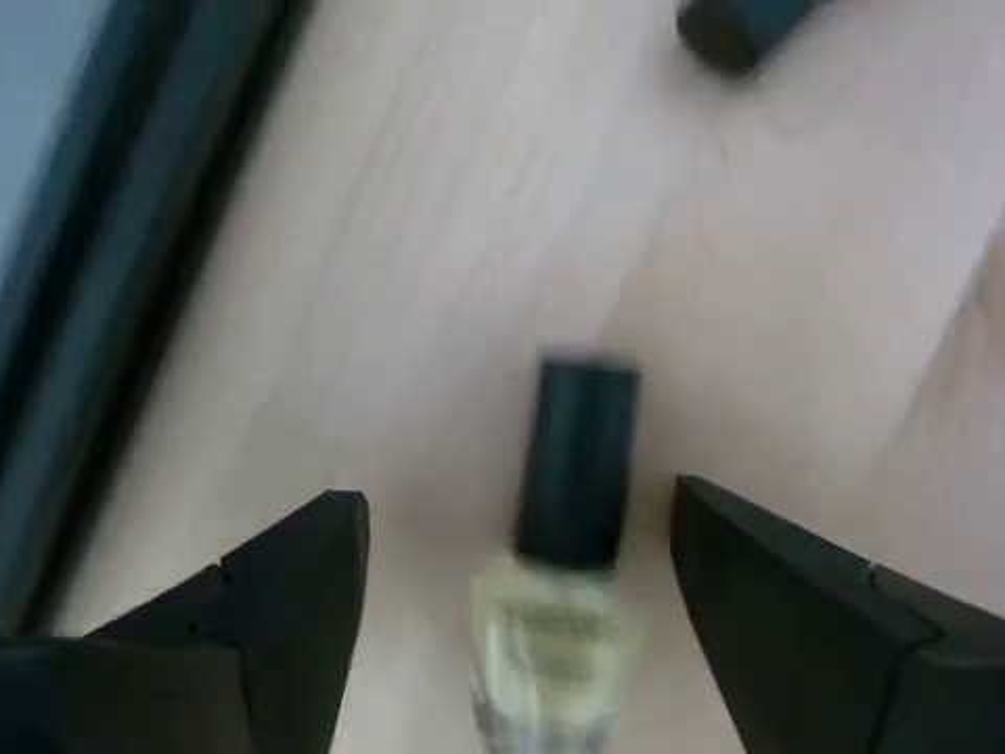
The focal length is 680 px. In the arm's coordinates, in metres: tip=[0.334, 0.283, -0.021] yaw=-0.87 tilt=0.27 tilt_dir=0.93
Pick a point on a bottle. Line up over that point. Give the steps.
Bottle: at (551, 629)
Going straight down, the gripper lands at: (520, 504)
Error right in the picture ≈ 0.003 m
Error up in the picture ≈ -0.012 m
Picture right, in the arm's axes = (cos(yaw), sin(yaw)) = (cos(-0.87), sin(-0.87)) = (0.645, -0.764)
Picture up, in the arm's axes = (-sin(yaw), cos(yaw)) = (0.764, 0.645)
Move = error right · picture right + error up · picture up = 0.003 · (0.645, -0.764) + (-0.012) · (0.764, 0.645) = (-0.007, -0.010) m
Goal = tip + move = (0.334, 0.283) + (-0.007, -0.010) = (0.327, 0.273) m
Distance to move = √((-0.007)² + (-0.010)²) = 0.012 m
Lined up before the move (within 0.02 m)? 0.012 < 0.02, so yes
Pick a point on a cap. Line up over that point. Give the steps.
Cap: at (574, 484)
Going straight down, the gripper lands at: (520, 504)
Error right in the picture ≈ 0.006 m
Error up in the picture ≈ 0.008 m
Picture right, in the arm's axes = (cos(yaw), sin(yaw)) = (cos(-0.87), sin(-0.87)) = (0.645, -0.764)
Picture up, in the arm's axes = (-sin(yaw), cos(yaw)) = (0.764, 0.645)
Move = error right · picture right + error up · picture up = 0.006 · (0.645, -0.764) + 0.008 · (0.764, 0.645) = (0.010, 0.001) m
Goal = tip + move = (0.334, 0.283) + (0.010, 0.001) = (0.344, 0.284) m
Distance to move = √(0.010² + 0.001²) = 0.010 m
Lined up before the move (within 0.02 m)? 0.010 < 0.02, so yes
